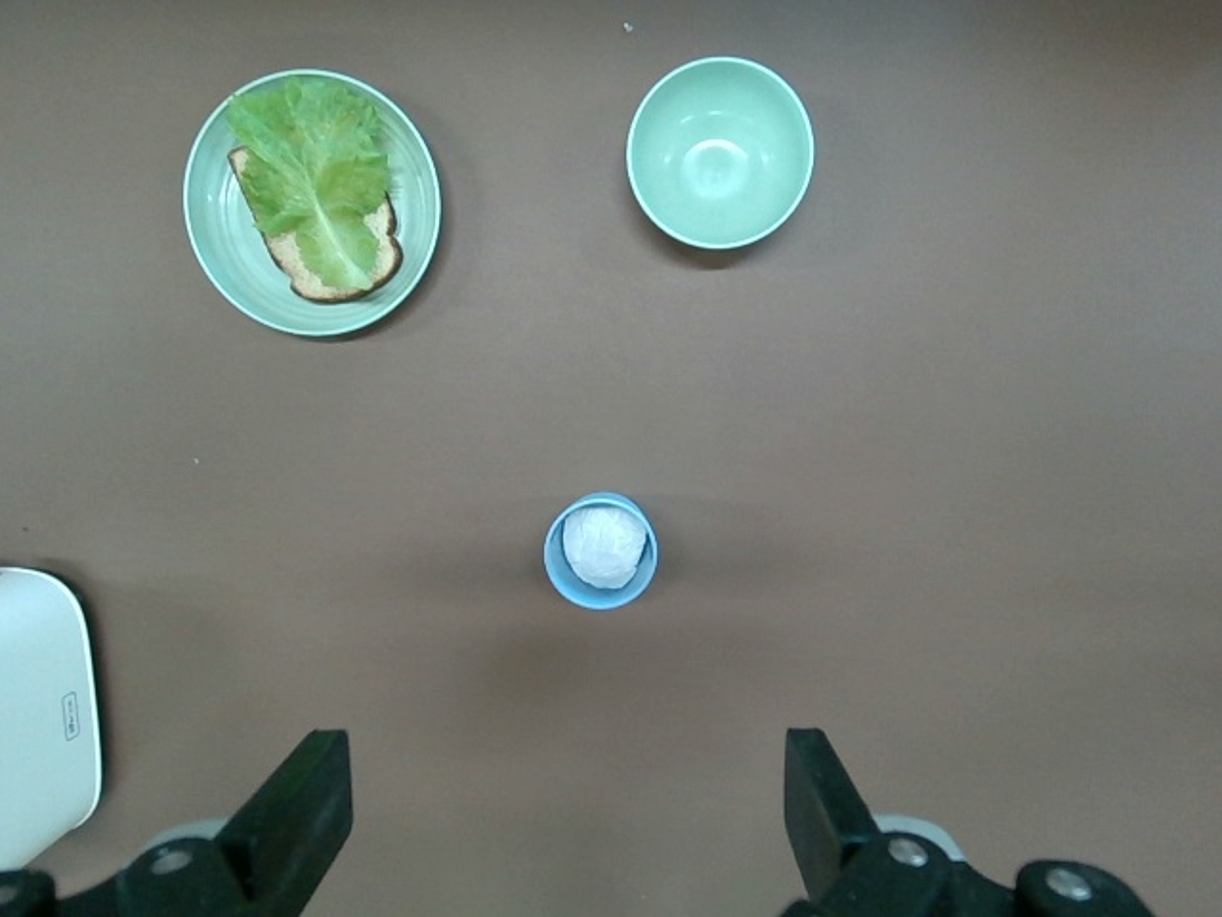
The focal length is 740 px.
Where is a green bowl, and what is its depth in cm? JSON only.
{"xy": [718, 134], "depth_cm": 56.6}
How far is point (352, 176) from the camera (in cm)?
55.9
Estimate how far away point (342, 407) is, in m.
0.607
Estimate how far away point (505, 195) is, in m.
0.586
